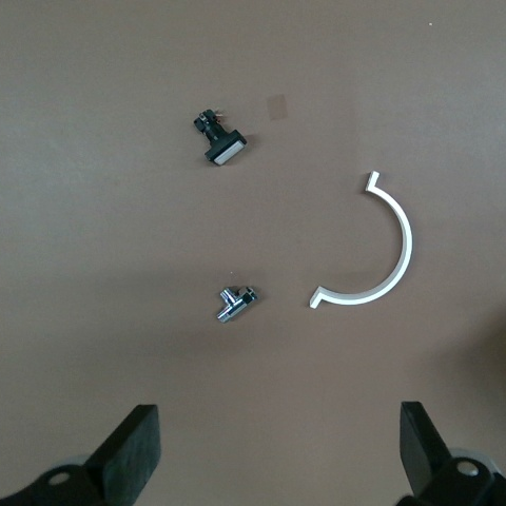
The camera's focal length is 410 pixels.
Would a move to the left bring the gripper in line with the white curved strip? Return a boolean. False
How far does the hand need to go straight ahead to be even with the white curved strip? 37.8 cm
